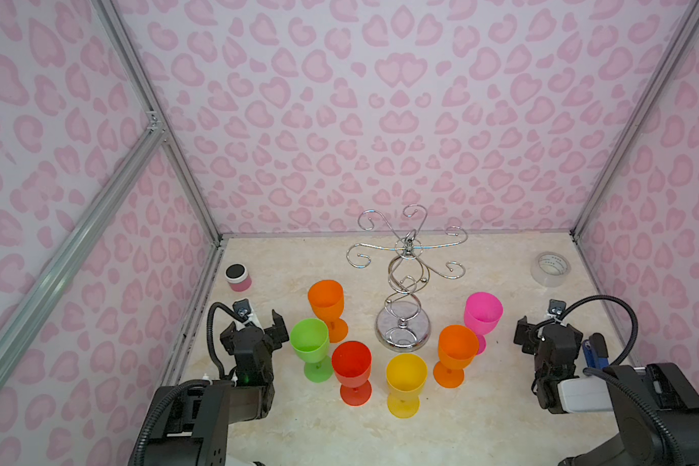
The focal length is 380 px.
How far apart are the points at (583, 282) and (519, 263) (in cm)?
18.6
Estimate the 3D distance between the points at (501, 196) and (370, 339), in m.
0.593
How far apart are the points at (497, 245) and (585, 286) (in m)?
0.274
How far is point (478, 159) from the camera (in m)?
1.069
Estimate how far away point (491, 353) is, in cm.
96.7
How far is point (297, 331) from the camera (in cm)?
82.8
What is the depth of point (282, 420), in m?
0.866
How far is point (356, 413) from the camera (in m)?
0.870
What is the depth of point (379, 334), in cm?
98.1
